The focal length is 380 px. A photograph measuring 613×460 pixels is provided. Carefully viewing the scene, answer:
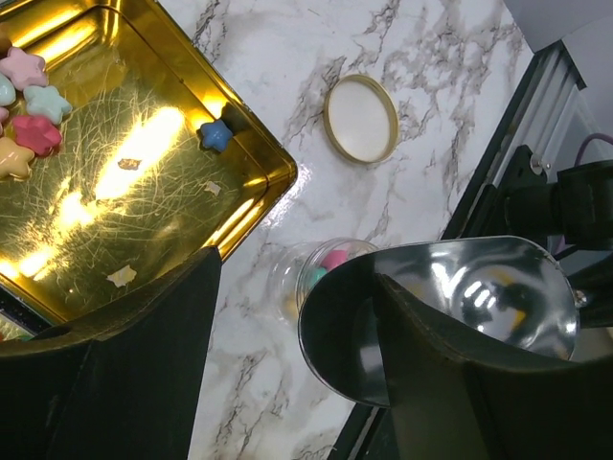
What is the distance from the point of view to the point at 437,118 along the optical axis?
16.71 inches

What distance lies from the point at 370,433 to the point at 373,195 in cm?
22.7

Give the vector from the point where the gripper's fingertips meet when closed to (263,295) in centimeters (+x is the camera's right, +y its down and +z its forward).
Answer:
(-3.0, 3.0, 15.2)

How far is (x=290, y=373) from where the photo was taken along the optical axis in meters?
0.310

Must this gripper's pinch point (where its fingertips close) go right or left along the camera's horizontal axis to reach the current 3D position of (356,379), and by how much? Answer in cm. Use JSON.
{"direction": "right", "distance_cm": 2.5}

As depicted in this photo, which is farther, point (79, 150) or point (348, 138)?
point (348, 138)

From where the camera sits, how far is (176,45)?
0.790ft

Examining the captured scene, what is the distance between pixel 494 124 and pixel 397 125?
18.5 centimetres

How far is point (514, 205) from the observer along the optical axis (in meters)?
0.453

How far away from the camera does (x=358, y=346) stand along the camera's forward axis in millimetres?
149

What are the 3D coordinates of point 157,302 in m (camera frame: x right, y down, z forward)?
(-0.040, 0.018, 0.098)

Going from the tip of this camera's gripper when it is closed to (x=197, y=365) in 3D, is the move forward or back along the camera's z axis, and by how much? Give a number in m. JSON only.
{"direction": "back", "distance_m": 0.026}

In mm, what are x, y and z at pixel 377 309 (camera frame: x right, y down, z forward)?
(25, 27, 136)

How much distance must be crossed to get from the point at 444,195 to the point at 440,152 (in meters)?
0.048

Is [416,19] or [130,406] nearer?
[130,406]

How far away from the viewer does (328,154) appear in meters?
0.343

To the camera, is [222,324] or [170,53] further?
[222,324]

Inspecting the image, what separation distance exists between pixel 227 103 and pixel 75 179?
110mm

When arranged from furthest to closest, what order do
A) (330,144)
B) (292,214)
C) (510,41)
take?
1. (510,41)
2. (330,144)
3. (292,214)

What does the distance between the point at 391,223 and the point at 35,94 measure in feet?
0.981

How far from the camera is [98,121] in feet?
0.801

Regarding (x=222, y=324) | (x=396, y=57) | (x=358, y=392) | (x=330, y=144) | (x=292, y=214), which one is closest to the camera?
(x=358, y=392)

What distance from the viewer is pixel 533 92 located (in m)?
0.537

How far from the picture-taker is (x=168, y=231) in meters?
0.263

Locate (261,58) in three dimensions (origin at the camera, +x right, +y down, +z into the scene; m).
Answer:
(-0.040, -0.148, 0.314)

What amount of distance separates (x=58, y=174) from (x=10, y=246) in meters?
0.050

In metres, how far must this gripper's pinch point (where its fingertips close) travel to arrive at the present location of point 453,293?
0.069
